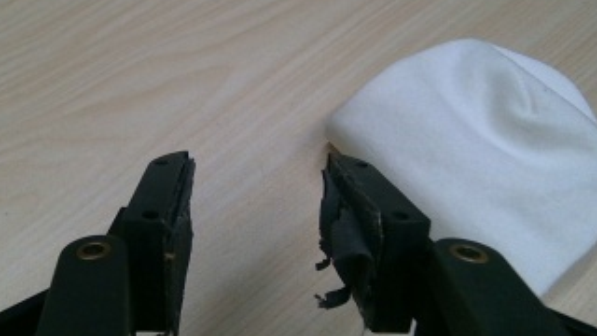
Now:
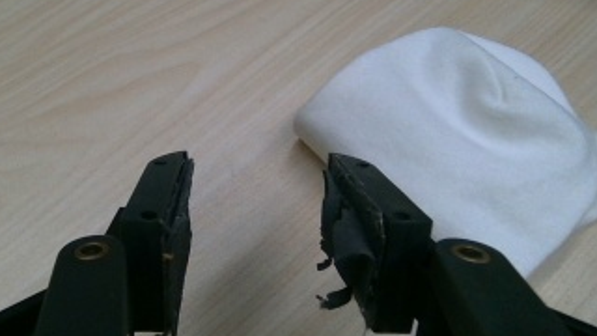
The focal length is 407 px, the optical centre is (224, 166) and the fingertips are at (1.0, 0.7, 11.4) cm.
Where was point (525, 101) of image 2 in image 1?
[554, 112]
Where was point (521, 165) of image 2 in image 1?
[550, 174]
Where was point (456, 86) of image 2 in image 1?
[485, 97]
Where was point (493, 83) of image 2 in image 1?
[522, 94]
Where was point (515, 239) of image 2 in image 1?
[543, 246]
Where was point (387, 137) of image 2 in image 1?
[418, 143]
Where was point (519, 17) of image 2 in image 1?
[543, 31]
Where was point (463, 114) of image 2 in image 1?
[492, 124]
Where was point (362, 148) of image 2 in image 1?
[394, 153]
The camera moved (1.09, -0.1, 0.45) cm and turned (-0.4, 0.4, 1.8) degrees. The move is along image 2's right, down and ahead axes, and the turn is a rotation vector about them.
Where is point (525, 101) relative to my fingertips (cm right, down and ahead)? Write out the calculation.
Same point in image 1: (554, 112)
Lens distortion: small
Corrected for the turn = (554, 112) rotated by (0.4, -0.4, -1.8) degrees = (548, 99)
Parallax in x = 548 − 525 = 23 px
Pixels from centre = 548 − 224 = 324 px
Depth = (focal length × move right − pixels from centre × move ahead) ÷ parallax = (407 × 1.09 − 324 × 0.45) ÷ 23 = (443.63 − 145.8) ÷ 23 = 297.83 ÷ 23 = 12.9 cm
Right of the camera ≈ 9.7 cm
Down from the camera ≈ -2.1 cm
Offset = (right, down, depth) − fingertips = (9.7, -2.1, 12.9) − (1.0, 0.7, 11.4) = (8.7, -2.8, 1.5) cm
Between the fingers? no
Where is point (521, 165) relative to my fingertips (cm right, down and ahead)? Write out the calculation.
Same point in image 1: (550, 174)
Lens distortion: small
Corrected for the turn = (550, 174) rotated by (0.4, -0.4, -1.8) degrees = (545, 161)
Parallax in x = 545 − 521 = 24 px
Pixels from centre = 545 − 224 = 321 px
Depth = (focal length × move right − pixels from centre × move ahead) ÷ parallax = (407 × 1.09 − 321 × 0.45) ÷ 24 = (443.63 − 144.45) ÷ 24 = 299.18 ÷ 24 = 12.5 cm
Right of the camera = (x − centre x) × depth ÷ focal length = (521 − 224) × 12.5 ÷ 407 = 9.1 cm
Down from the camera = (y − centre y) × depth ÷ focal length = (165 − 166) × 12.5 ÷ 407 = 0.0 cm
Offset = (right, down, depth) − fingertips = (9.1, 0.0, 12.5) − (1.0, 0.7, 11.4) = (8.1, -0.7, 1.1) cm
Between the fingers? no
